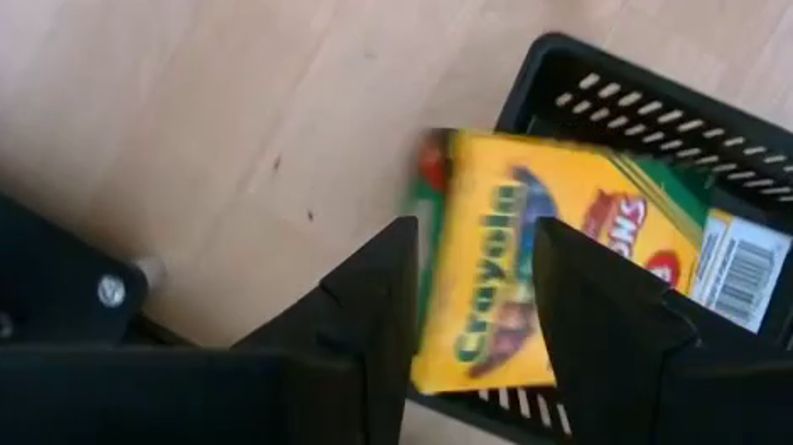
- Along the approach direction, how far must the gripper still advance to reach the yellow crayon box @ (481, 235)?
- 5cm in the pointing direction.
